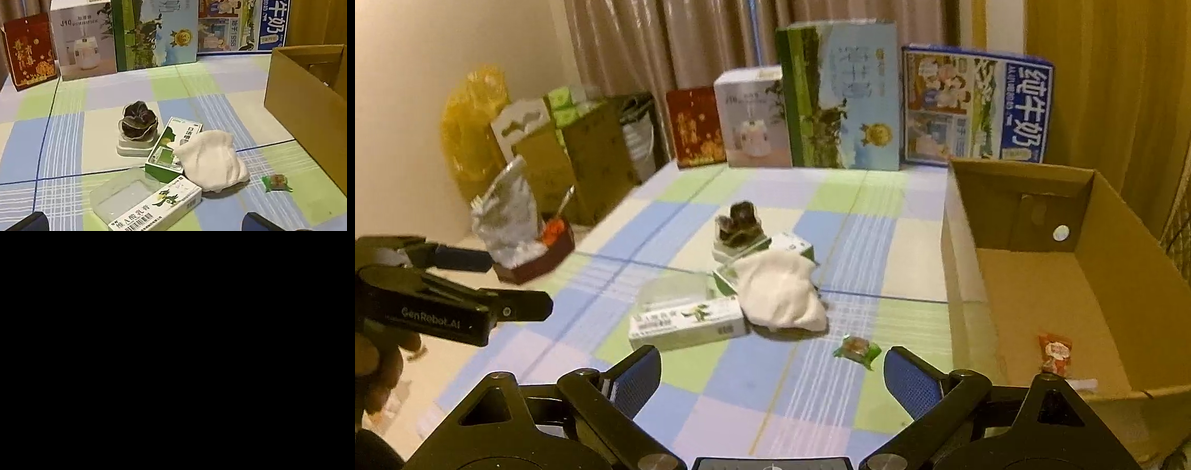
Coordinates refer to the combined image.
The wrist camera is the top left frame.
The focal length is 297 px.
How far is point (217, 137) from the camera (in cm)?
39.3
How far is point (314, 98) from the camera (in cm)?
40.1
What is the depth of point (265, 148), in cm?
46.5
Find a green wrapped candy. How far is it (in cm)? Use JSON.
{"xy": [275, 183], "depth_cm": 39.1}
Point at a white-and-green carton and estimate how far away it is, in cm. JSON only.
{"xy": [156, 222], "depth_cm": 33.6}
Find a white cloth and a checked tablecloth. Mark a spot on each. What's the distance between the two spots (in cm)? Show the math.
White cloth: at (211, 161), depth ≈ 38.3 cm
Checked tablecloth: at (63, 137), depth ≈ 50.9 cm
Offset across the image ≈ 23.5 cm
Depth offset = 50.9 − 38.3 = 12.6 cm
Total distance = √(offset across the image² + depth offset²) = √(23.5² + 12.6²) = 26.7 cm
